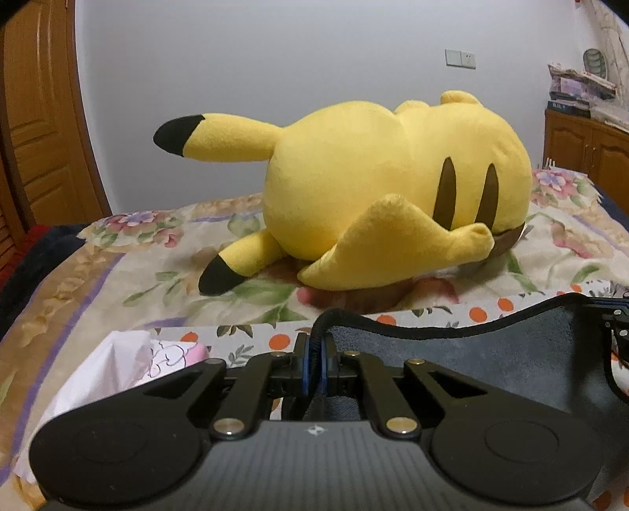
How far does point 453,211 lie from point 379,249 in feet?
0.452

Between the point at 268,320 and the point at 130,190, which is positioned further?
the point at 130,190

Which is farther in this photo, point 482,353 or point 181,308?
point 181,308

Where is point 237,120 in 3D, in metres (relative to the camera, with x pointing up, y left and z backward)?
(0.190, 0.100, -0.319)

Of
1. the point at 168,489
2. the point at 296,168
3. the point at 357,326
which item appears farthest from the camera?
the point at 296,168

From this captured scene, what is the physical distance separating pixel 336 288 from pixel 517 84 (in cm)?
170.2

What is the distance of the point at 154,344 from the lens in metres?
0.206

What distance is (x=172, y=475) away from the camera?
0.040 m

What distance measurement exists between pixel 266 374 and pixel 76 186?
1688 millimetres

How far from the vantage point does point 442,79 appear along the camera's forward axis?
44.48 inches

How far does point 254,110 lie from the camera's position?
122.4cm

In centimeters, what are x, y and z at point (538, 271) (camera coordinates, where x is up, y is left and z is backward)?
(0.3, -34.1, -35.8)

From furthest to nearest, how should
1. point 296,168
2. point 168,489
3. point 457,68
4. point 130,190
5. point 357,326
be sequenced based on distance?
1. point 130,190
2. point 457,68
3. point 296,168
4. point 357,326
5. point 168,489

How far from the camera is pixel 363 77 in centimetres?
114.7

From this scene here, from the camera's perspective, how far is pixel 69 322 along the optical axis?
1.051ft

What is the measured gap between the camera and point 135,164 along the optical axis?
1310 millimetres

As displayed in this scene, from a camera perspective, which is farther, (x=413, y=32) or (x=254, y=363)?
(x=413, y=32)

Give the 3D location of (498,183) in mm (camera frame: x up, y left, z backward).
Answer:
(114, -230, -308)

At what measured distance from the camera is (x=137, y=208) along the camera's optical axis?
1.459 meters

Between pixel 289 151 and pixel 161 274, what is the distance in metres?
0.306

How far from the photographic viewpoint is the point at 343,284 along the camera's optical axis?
323mm

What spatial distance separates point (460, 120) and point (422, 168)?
10.3 cm

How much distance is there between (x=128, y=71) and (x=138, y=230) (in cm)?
119.8
